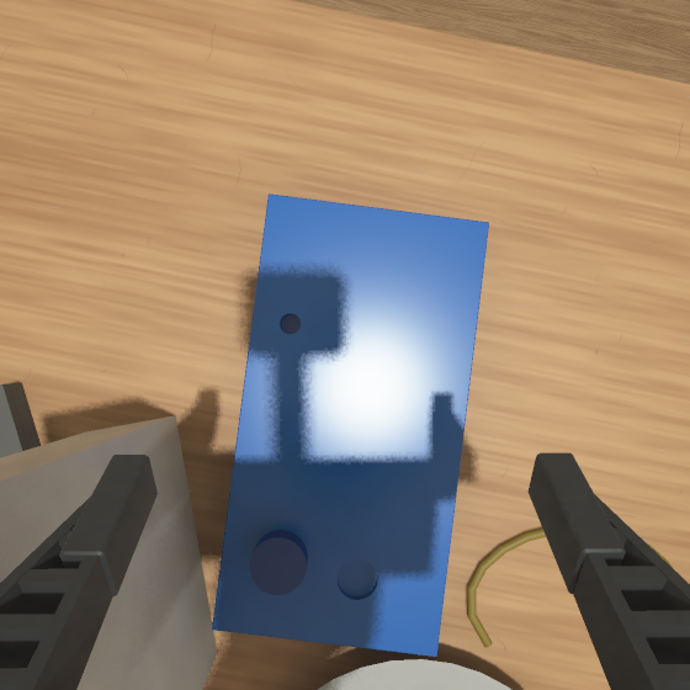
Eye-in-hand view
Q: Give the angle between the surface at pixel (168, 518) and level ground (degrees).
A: approximately 90°
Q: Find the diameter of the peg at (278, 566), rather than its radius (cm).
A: approximately 2.4 cm
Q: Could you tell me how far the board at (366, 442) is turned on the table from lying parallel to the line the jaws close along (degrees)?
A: approximately 83°
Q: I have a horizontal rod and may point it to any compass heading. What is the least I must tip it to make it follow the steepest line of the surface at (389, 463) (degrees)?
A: approximately 0°
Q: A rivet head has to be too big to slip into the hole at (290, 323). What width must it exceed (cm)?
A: approximately 0.9 cm
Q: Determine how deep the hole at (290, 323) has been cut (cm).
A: approximately 0.8 cm
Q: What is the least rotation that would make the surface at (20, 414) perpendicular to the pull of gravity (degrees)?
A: approximately 90°
